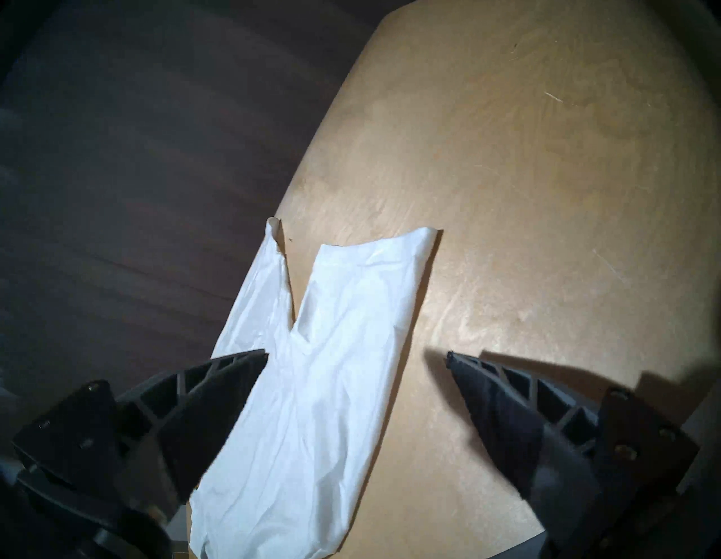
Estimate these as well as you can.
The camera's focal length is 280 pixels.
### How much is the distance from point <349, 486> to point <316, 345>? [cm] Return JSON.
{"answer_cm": 12.0}

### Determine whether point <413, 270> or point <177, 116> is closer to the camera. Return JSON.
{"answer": "point <413, 270>"}

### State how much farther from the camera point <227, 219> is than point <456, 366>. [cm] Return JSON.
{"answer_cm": 95.6}

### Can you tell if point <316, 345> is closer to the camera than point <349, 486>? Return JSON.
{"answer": false}

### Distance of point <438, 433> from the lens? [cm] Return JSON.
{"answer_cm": 13.6}

